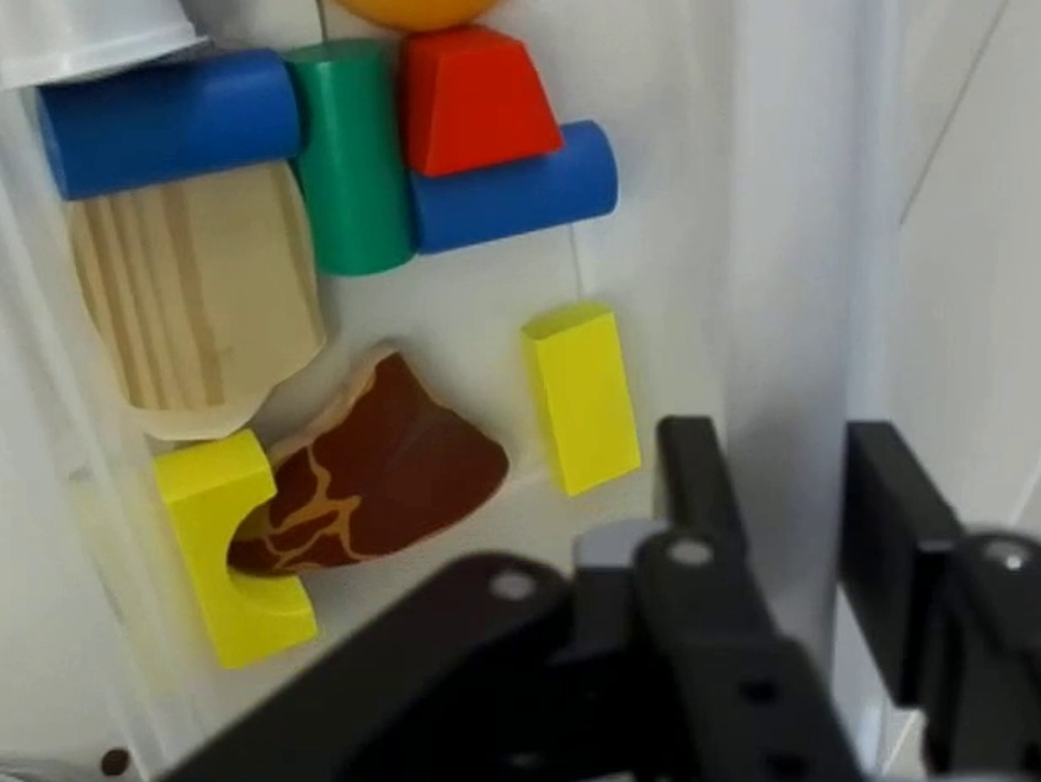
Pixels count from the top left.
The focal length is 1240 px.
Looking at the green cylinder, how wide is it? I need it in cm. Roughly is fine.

3 cm

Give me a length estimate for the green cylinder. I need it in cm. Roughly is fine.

6 cm

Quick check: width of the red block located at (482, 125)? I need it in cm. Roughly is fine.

4 cm

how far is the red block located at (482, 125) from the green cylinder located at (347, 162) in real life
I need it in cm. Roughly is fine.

4 cm

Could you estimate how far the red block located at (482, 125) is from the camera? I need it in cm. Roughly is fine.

35 cm

